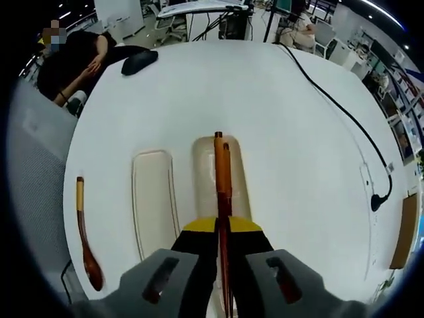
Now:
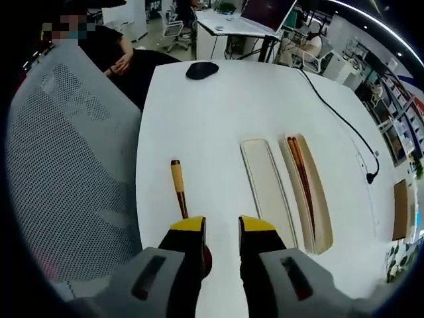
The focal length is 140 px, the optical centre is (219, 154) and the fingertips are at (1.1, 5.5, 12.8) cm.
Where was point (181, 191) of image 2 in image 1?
[80, 210]
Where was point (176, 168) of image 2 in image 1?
[78, 185]
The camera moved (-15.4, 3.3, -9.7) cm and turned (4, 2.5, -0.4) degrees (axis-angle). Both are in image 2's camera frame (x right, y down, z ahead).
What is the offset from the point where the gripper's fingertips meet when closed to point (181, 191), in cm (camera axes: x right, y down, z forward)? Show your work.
Same point in image 1: (80, 210)
Lens distortion: too large to triangulate
Estimated depth: about 19.6 cm
Right of the camera: about -5.6 cm
Down from the camera: about 5.4 cm
From the fingertips = (right, down, depth) - fingertips = (-5.6, 5.4, 19.6) - (1.1, 5.5, 12.8) = (-6.7, -0.1, 6.8) cm
Would the fingertips close on that exact spot? no
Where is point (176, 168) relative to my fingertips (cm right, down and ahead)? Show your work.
Same point in image 1: (78, 185)
Lens distortion: too large to triangulate
Estimated depth: about 21.2 cm
Right of the camera: about -6.7 cm
Down from the camera: about 2.2 cm
From the fingertips = (right, down, depth) - fingertips = (-6.7, 2.2, 21.2) - (1.1, 5.5, 12.8) = (-7.8, -3.3, 8.4) cm
Would the fingertips close on that exact spot? no
